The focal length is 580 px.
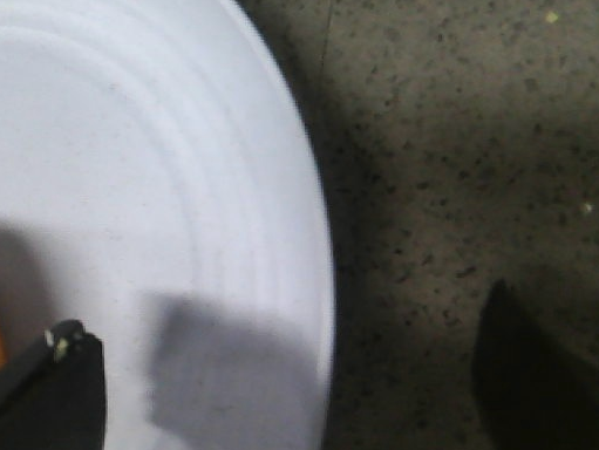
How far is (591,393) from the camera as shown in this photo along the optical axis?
0.08m

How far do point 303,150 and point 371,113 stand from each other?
0.04m

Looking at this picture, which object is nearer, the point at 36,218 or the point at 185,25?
the point at 185,25

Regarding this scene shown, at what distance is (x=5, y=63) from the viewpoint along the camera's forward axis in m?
0.16

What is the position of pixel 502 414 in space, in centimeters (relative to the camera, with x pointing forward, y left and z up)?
(10.7, -3.6, -3.4)

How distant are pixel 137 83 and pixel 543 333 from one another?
113 mm

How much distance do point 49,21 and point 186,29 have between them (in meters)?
0.05

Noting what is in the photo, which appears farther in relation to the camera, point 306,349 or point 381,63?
point 381,63

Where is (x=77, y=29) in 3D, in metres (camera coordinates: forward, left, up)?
(0.155, 0.061, 0.054)

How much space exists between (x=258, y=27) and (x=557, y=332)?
10.6cm

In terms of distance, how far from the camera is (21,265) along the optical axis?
156mm

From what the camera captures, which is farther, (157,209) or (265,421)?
(157,209)

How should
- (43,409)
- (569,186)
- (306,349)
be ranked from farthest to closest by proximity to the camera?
1. (569,186)
2. (306,349)
3. (43,409)

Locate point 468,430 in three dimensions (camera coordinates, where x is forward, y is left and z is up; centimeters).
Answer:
(13.4, -3.7, -4.6)

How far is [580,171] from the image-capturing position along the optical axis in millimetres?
138

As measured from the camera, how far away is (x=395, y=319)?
5.51 inches

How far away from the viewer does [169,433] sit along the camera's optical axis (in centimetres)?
14.0

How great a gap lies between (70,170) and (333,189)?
72 mm

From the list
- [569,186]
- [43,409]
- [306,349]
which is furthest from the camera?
[569,186]

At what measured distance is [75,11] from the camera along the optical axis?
0.15 m

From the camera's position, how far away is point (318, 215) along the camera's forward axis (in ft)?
0.37

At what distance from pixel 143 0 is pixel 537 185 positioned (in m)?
0.10

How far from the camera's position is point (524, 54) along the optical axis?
0.472 ft
